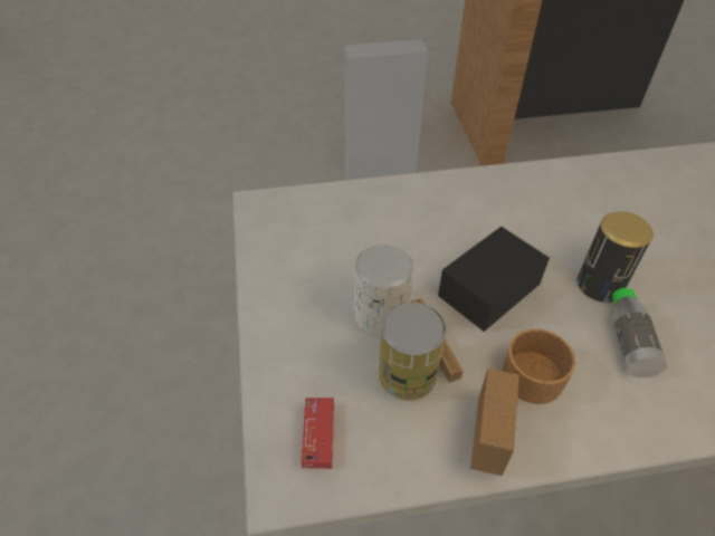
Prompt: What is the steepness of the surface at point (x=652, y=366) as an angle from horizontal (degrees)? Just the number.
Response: 90

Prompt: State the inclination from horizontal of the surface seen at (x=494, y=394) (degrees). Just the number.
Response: 0

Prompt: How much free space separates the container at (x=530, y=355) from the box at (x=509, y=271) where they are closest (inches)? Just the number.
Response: 1.9

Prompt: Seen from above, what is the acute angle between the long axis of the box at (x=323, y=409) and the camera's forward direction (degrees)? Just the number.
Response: 0

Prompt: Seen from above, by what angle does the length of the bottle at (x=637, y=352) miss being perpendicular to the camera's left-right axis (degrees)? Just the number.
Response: 3

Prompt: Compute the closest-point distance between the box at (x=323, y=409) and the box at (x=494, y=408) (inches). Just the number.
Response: 6.2

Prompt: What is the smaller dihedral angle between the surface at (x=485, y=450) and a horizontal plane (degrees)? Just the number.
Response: 89

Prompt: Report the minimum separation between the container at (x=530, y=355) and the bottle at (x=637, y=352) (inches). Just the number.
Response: 2.9

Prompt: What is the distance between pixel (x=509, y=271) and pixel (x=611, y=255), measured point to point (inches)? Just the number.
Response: 5.1

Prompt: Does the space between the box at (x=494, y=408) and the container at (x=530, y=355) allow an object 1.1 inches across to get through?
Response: Nope

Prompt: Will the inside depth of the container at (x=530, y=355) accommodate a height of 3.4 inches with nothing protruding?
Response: Nope

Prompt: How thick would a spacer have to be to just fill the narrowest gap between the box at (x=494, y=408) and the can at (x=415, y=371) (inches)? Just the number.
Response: 2.2

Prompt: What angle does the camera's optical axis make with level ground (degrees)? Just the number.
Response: 48

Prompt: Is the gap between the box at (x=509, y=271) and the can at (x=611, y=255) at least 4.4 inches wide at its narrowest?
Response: Nope

